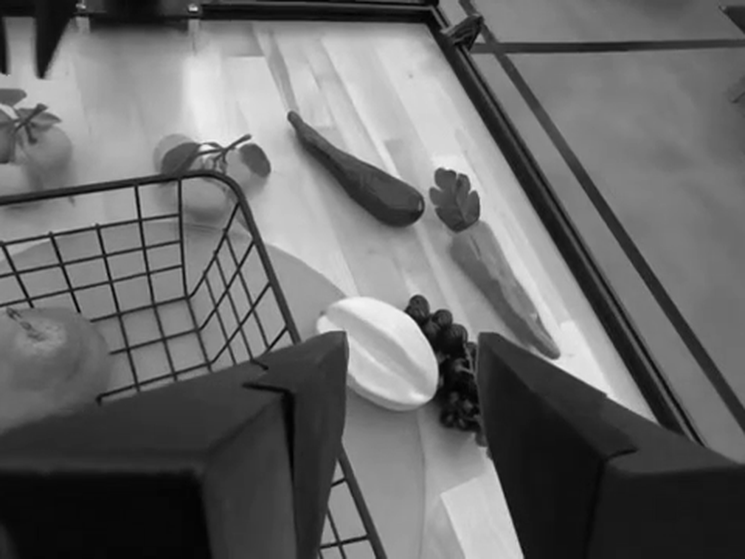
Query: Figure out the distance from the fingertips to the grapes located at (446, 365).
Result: 11.8 inches
